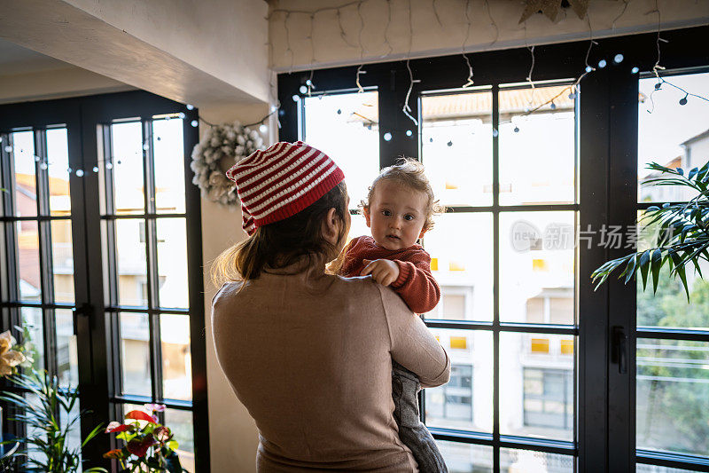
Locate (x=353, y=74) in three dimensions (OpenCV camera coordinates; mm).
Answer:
(-6, -741, 1966)

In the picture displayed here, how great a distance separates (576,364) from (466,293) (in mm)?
528

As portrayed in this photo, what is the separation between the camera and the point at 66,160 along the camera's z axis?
2.45 metres

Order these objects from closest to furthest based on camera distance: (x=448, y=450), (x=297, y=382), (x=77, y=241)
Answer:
1. (x=297, y=382)
2. (x=448, y=450)
3. (x=77, y=241)

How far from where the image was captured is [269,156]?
0.86 metres

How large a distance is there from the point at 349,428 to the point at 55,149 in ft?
8.32

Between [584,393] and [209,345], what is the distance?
5.59ft

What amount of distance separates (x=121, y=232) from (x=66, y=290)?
55 centimetres

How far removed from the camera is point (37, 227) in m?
2.59

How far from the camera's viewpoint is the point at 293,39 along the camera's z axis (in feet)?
6.42

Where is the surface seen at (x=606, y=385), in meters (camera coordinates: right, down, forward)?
(1.02, 0.60, 1.74)

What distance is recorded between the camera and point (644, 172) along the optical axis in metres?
1.68

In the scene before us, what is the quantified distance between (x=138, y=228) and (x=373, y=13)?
64.8 inches

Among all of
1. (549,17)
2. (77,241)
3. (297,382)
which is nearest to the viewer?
(297,382)

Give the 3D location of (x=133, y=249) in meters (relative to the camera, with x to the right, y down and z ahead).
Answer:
(-1.23, 0.07, 2.39)

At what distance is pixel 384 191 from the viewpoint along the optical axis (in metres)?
1.29

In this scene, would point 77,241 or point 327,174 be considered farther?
point 77,241

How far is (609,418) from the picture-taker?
1.75 m

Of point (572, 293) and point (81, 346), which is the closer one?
point (572, 293)

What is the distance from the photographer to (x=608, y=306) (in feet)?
5.66

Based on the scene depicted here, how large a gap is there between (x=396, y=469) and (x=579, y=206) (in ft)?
4.35

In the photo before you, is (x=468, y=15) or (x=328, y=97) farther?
(x=328, y=97)

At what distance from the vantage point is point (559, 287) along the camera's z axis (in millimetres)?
1846
